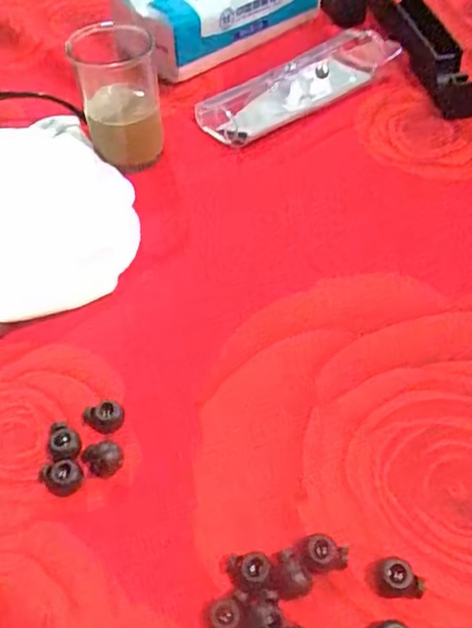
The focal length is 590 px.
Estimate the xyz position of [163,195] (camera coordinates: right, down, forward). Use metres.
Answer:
(-0.047, -0.077, 0.386)

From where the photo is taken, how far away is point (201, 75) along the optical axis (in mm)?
475

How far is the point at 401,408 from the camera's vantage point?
291mm

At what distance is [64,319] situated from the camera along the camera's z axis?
330 millimetres

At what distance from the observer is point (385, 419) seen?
28.8 cm

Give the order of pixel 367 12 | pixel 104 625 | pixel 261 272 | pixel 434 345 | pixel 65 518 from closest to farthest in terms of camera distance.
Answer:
pixel 104 625
pixel 65 518
pixel 434 345
pixel 261 272
pixel 367 12

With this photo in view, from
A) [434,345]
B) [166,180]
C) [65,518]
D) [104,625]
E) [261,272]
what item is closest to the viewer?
[104,625]

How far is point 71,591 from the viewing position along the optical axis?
24.6 cm

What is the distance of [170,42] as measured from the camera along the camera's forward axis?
44.5 cm

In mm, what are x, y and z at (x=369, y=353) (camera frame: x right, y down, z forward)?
(71, 21, 312)

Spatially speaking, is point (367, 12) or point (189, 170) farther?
point (367, 12)

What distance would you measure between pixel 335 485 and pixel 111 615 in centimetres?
11.2

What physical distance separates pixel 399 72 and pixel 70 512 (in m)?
0.39

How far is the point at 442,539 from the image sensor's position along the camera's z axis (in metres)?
0.25

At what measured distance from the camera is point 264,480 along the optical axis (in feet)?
0.90

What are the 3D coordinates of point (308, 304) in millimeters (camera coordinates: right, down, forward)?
(41, -5, 333)

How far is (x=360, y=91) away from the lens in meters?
0.45

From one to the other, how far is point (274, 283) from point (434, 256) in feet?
0.31

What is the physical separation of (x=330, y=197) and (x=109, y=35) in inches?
6.73

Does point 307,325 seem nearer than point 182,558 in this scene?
No

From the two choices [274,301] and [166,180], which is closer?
[274,301]

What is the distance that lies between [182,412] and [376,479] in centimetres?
10.0

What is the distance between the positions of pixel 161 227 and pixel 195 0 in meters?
0.19
